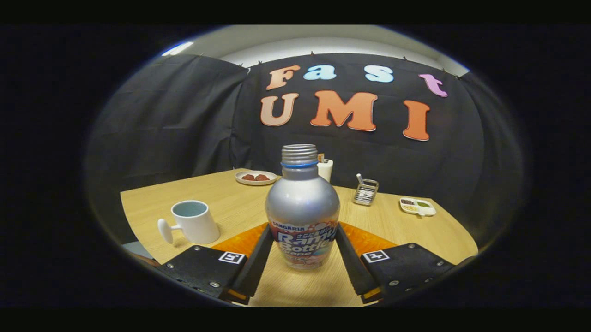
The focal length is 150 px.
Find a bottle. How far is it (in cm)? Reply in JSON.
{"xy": [302, 203], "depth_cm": 10.4}
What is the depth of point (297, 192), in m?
0.107
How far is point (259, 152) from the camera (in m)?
1.061
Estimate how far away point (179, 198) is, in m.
0.390
